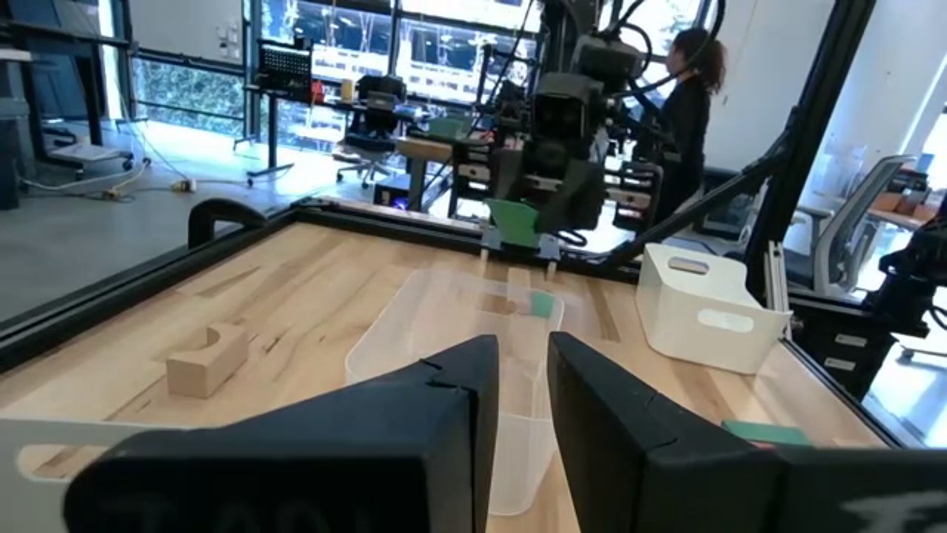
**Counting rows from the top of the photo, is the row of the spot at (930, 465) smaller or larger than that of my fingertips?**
Larger

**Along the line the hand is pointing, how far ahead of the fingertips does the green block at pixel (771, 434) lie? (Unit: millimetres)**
252 millimetres

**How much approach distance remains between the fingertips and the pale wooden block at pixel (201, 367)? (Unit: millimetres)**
203 millimetres

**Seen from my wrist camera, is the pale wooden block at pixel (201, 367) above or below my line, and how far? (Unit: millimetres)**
Down by 128 millimetres

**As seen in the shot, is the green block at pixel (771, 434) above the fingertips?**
No

